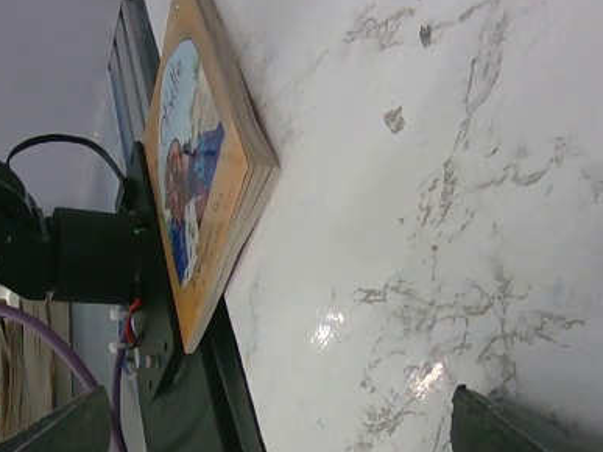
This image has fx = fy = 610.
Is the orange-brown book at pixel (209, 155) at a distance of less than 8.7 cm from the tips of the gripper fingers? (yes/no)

No

